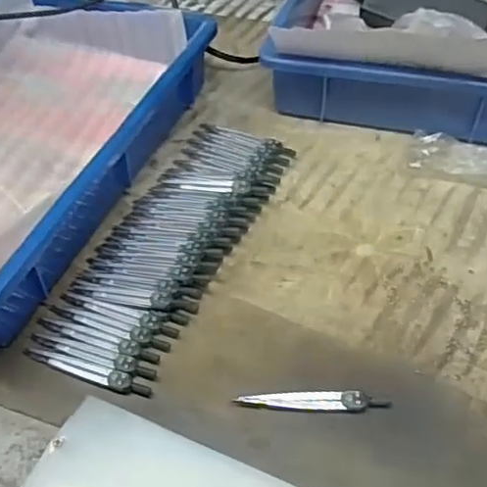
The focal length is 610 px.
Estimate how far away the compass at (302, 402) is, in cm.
45.8
